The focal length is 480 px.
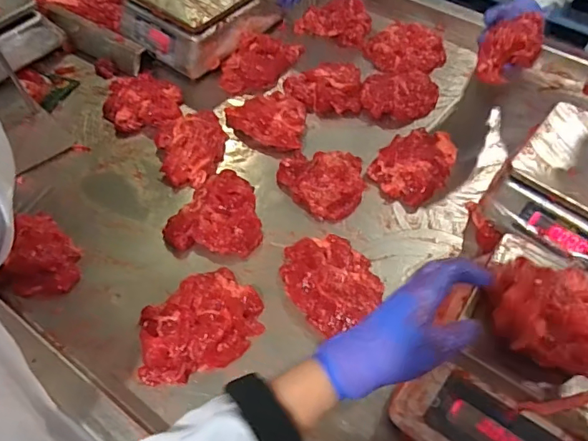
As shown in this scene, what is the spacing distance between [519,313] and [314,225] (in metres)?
0.36

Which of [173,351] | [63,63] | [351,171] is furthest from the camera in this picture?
[63,63]

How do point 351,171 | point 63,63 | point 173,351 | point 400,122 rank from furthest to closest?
point 63,63 > point 400,122 > point 351,171 > point 173,351

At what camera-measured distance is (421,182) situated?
0.77m

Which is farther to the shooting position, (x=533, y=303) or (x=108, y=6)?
(x=108, y=6)

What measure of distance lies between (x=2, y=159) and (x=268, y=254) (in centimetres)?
36.0

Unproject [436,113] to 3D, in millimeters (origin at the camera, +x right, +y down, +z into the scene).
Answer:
(266, -199, 895)

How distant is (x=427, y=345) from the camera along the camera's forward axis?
35.7 centimetres

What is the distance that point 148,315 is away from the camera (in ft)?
2.06

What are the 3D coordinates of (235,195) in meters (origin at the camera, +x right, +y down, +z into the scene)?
(-0.088, -0.038, 0.723)

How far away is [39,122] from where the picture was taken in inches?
33.73

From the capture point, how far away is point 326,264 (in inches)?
26.33

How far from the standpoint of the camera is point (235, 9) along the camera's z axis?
3.056 ft

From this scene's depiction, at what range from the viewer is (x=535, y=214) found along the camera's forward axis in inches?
27.43

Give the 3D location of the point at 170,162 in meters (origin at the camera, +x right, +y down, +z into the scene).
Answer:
(-0.204, -0.096, 0.791)

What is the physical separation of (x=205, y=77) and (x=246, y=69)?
0.09 meters

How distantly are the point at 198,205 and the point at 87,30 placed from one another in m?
0.50

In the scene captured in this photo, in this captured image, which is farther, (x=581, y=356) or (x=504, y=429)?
(x=504, y=429)

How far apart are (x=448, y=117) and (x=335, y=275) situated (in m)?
0.42

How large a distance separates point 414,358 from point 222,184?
450mm

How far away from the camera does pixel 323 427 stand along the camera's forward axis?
23.09 inches

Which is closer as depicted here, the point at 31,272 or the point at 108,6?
the point at 31,272

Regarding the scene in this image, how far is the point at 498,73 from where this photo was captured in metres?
0.76
